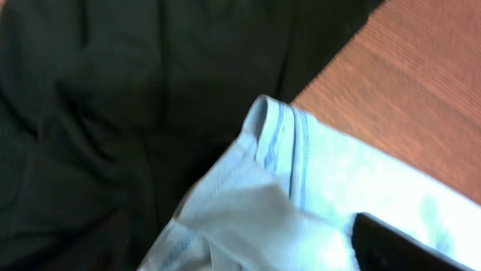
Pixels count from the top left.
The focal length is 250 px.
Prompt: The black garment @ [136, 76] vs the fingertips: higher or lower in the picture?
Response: In the picture, the black garment @ [136, 76] appears higher than the fingertips.

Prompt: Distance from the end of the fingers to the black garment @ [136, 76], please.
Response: About 4.8 inches straight-line.

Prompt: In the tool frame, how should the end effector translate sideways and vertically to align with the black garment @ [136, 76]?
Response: Move the gripper 2.8 inches left and 1.4 inches up.

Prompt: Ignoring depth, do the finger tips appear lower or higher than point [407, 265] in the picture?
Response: In the picture, the finger tips appear higher than point [407, 265].

